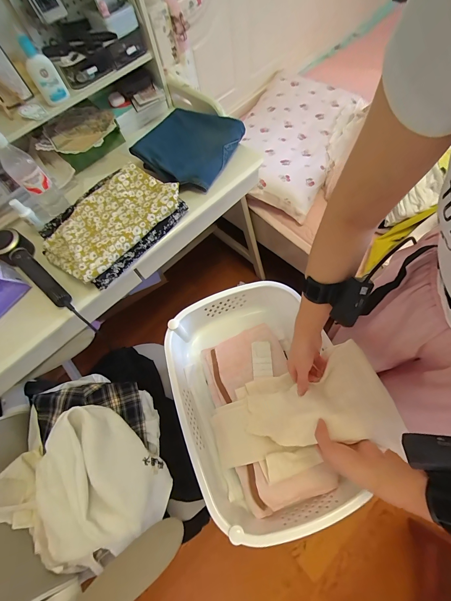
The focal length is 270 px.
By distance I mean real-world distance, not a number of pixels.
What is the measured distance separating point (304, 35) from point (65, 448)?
1.601m

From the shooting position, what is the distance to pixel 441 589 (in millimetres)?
781

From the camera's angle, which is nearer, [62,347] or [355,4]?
[62,347]

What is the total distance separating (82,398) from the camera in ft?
2.176

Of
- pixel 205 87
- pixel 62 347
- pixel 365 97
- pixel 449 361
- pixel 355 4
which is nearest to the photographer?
pixel 449 361

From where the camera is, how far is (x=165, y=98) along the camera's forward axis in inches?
31.64

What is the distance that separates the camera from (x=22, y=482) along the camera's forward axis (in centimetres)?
61.3

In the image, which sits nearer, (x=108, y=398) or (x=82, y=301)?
(x=82, y=301)

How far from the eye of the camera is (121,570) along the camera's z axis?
19.52 inches

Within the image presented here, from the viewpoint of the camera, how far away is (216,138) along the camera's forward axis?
2.278ft

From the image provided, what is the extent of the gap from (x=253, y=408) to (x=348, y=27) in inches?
65.18

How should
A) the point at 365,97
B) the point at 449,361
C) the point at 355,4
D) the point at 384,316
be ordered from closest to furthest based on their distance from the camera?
the point at 449,361 → the point at 384,316 → the point at 365,97 → the point at 355,4

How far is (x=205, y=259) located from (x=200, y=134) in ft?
2.133

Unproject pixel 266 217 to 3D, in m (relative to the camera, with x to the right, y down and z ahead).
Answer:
(0.154, -0.318, 1.015)

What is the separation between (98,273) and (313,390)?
499 mm

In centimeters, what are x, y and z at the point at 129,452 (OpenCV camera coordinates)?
(-23.1, 36.4, 63.8)

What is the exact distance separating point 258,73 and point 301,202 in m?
0.573

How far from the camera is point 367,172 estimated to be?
28.0 cm

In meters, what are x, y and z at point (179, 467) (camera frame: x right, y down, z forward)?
(-0.122, 0.443, 0.707)

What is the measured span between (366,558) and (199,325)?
983 mm

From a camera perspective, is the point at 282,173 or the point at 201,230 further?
the point at 282,173

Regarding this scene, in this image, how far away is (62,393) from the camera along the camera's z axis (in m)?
0.663

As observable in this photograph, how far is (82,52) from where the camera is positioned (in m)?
0.651
